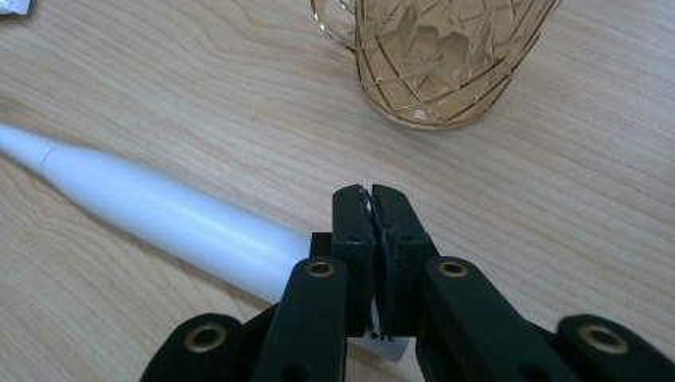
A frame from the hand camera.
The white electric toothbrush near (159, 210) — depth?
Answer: Close to 12.5 centimeters.
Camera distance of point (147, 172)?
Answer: 13.7 centimeters or so.
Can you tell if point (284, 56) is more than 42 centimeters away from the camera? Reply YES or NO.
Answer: NO
